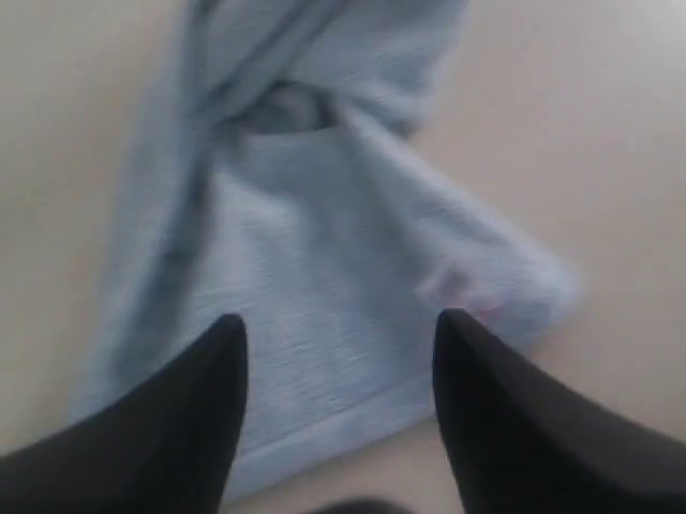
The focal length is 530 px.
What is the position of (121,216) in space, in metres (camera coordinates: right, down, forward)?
(-0.144, -0.011, 0.348)

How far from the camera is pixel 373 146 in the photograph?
33.9 centimetres

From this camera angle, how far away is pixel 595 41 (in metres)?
0.384

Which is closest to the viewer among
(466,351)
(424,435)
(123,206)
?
(466,351)

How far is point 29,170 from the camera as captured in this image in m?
0.359

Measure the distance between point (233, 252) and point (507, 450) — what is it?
0.904 feet

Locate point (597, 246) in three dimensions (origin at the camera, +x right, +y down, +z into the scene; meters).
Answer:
(0.158, 0.008, 0.328)

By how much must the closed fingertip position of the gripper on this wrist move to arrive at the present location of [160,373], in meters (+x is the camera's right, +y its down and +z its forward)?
(-0.032, -0.009, -0.032)

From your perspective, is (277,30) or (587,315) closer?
(587,315)

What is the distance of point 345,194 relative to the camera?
347mm

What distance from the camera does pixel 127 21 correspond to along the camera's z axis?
0.400 m

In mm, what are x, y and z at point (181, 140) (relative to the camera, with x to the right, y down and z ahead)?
(-110, -64, 364)

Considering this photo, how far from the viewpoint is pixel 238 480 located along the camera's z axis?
29.1 centimetres

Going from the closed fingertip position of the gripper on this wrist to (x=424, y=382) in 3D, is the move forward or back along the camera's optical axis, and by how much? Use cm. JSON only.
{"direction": "forward", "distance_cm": 18.1}

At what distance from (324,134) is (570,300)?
190mm

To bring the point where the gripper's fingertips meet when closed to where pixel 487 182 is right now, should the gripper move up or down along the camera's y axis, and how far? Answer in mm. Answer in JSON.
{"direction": "up", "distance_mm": 65}

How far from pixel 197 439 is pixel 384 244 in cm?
25.1

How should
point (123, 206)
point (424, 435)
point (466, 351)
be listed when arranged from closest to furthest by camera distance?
point (466, 351), point (424, 435), point (123, 206)

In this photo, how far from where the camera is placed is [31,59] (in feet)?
1.277

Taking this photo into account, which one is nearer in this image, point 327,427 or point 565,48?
point 327,427

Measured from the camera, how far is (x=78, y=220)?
0.347 m

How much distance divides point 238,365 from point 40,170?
0.316 m

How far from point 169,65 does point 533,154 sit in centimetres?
26.4

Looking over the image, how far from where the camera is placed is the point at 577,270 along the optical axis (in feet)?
1.061

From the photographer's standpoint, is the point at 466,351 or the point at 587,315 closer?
the point at 466,351

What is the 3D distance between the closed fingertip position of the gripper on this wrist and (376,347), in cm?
19.3
